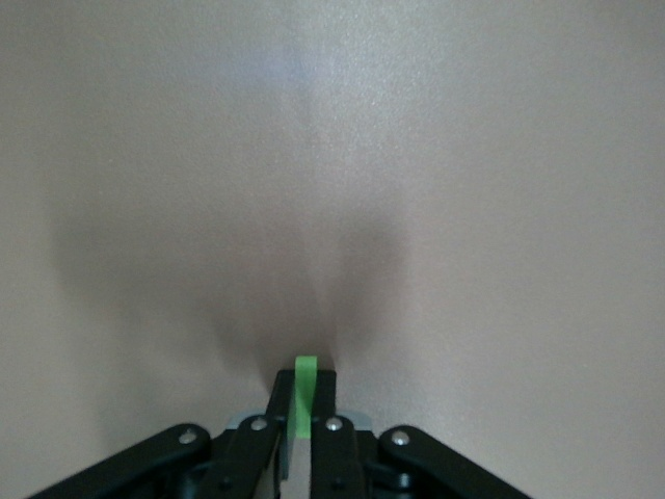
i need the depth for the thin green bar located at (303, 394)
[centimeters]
Maybe 15.1 centimeters.

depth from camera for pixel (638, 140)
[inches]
Depth: 6.0 inches.

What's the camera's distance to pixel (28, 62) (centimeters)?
Estimated at 14.0 centimeters.

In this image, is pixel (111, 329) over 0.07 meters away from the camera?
yes

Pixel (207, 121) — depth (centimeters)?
The depth is 14.4 centimeters.

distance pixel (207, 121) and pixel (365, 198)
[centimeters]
Roughly 6.4 centimeters.

